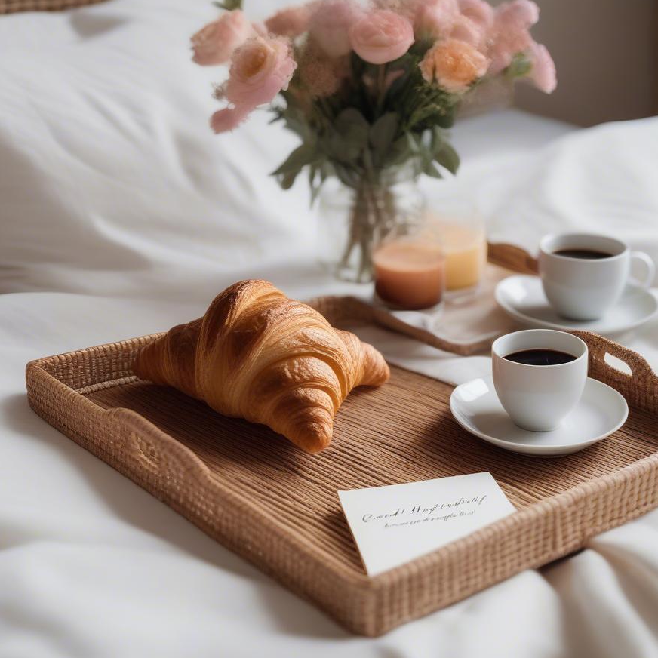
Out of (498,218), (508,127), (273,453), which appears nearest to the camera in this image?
(273,453)

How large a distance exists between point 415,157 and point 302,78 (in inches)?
7.0

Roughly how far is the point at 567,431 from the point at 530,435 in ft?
0.11

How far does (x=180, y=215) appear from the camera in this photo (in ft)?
4.39

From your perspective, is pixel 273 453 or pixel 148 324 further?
pixel 148 324

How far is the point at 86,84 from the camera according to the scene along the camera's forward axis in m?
1.36

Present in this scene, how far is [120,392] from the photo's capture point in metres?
1.01

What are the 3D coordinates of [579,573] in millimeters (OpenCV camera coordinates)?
(181, 176, 718)

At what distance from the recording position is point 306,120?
1.23 m

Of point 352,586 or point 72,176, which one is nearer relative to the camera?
point 352,586

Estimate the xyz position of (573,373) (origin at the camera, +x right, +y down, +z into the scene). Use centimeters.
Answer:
(21, 4, 85)

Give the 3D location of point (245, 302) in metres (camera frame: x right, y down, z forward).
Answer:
(-0.08, -0.02, 0.92)

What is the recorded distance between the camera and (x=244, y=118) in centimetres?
112

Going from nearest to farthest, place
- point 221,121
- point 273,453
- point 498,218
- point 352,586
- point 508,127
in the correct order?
1. point 352,586
2. point 273,453
3. point 221,121
4. point 498,218
5. point 508,127

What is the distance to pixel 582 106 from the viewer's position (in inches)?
101

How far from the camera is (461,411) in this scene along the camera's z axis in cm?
93

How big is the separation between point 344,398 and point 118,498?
263mm

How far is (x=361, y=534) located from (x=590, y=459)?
0.79ft

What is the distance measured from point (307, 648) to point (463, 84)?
68cm

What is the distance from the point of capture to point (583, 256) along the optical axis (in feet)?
3.79

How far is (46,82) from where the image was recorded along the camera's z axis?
1.32 m

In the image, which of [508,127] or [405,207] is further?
[508,127]

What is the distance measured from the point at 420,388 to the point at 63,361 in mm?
362
